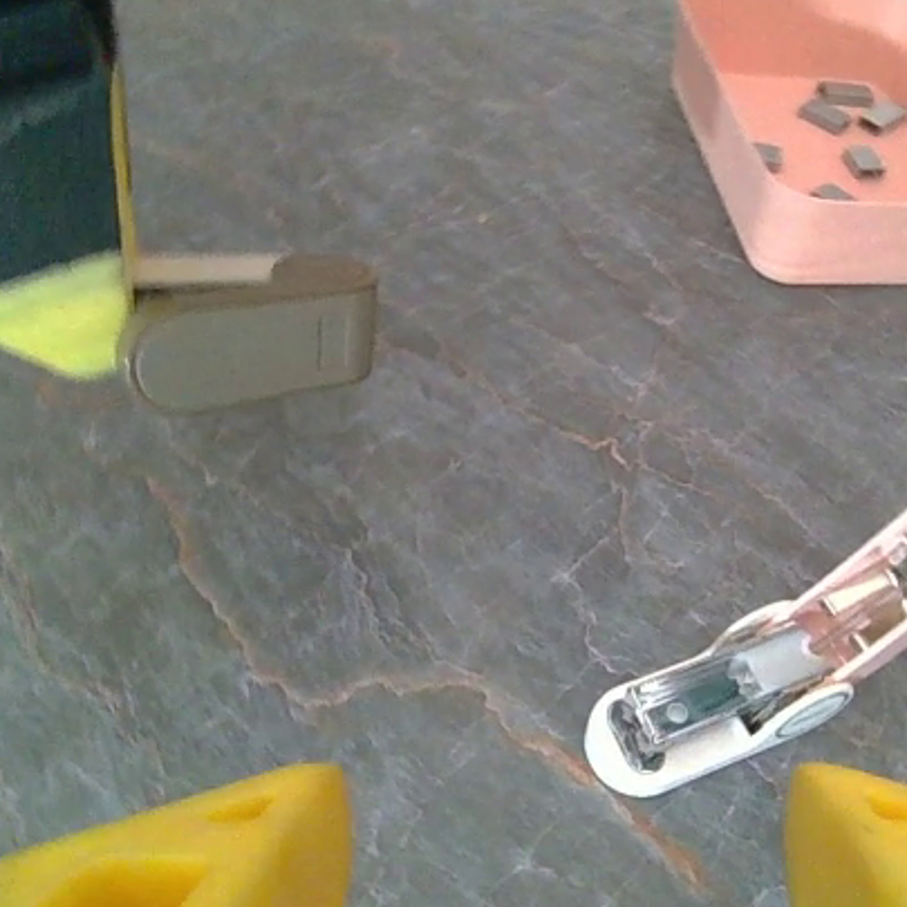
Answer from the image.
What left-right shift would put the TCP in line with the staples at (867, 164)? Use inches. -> Approximately 5.4 in to the right.
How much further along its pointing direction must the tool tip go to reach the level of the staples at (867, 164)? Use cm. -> 35.4 cm from the fingertips.
